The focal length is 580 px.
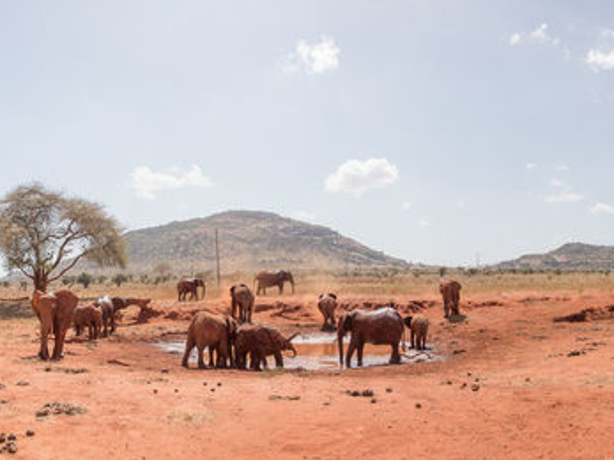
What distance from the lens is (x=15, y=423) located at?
31.6 ft

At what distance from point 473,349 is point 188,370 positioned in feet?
35.8

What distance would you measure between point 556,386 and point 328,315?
54.4 feet

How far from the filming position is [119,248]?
49.0 meters

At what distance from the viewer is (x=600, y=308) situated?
96.2 ft

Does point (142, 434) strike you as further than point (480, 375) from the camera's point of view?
No

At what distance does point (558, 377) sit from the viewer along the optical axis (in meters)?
14.5

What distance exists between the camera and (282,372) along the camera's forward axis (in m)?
16.4

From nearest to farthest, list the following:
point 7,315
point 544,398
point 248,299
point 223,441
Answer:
point 223,441 < point 544,398 < point 248,299 < point 7,315

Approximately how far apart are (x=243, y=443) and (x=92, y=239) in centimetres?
4246

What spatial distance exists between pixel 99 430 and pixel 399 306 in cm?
2666

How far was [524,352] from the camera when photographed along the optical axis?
20.2 metres

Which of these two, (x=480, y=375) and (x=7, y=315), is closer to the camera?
(x=480, y=375)

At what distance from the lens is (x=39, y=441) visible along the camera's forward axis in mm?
8873

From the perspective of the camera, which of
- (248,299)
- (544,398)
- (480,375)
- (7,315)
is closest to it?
(544,398)

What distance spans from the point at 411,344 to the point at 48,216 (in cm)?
3557

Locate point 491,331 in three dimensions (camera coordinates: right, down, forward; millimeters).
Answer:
(8042, 4471, 25631)

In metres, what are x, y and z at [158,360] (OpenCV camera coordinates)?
(-5.03, 4.40, 19.56)

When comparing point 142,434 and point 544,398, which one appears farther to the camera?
point 544,398

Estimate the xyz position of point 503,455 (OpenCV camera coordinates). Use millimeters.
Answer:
(2986, 3442, 8927)

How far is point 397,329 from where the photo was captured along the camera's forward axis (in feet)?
61.5

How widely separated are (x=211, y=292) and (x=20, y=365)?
129 ft

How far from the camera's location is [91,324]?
25.0 meters
